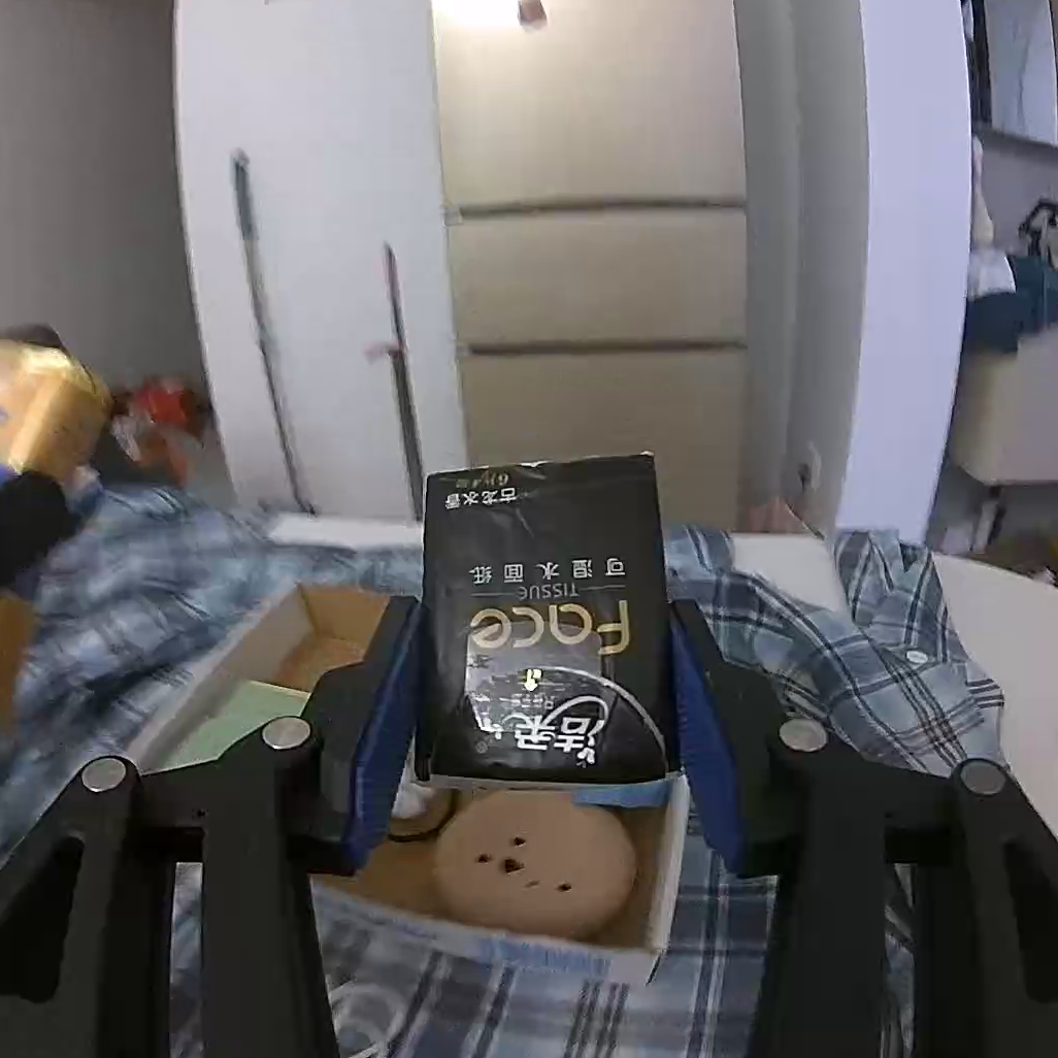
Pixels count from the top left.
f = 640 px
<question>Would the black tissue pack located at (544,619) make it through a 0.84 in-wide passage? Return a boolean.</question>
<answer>False</answer>
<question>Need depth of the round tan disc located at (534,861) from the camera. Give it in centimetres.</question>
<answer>22 cm</answer>
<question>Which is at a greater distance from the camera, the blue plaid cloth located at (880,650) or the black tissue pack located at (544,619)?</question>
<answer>The blue plaid cloth</answer>
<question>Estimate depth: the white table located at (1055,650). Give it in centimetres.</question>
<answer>30 cm</answer>
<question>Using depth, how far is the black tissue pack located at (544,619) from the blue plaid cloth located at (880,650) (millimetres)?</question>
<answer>264 mm</answer>
